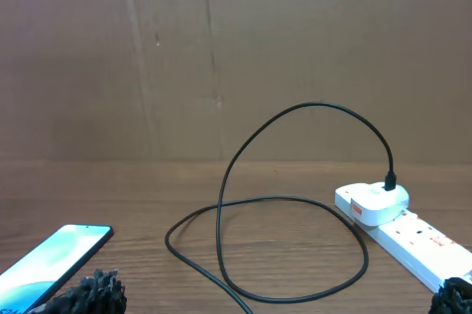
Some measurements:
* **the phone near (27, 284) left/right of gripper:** left
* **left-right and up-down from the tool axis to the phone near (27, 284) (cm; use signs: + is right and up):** [-27.6, -17.6]
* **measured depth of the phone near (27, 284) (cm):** 33.9
